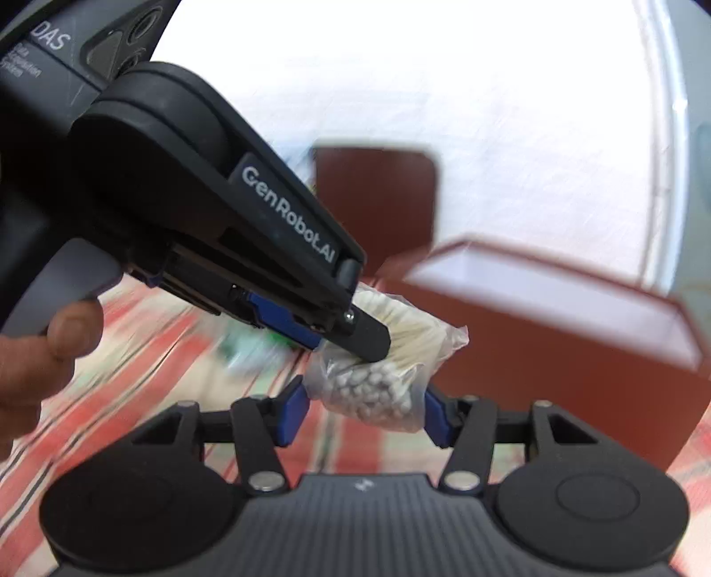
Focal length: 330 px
Who is nearer to the camera, pixel 474,315 or pixel 589,244?
[1] pixel 474,315
[2] pixel 589,244
=> 1
Calculate the distance from pixel 589,244 to pixel 184,459.
[1] 68.8 cm
[2] 49.1 cm
=> 1
If you measured from the camera, how much farther would pixel 622,334 be than pixel 96,437?
[1] 10.8 cm
[2] 15.3 cm
=> 1
Could you estimate how far pixel 442,195 is from the camera?
[1] 78.3 cm
[2] 53.3 cm
=> 2
Taking 16 cm as the threshold, is pixel 541,416 beyond it from the camera?
[1] No
[2] Yes
=> 1
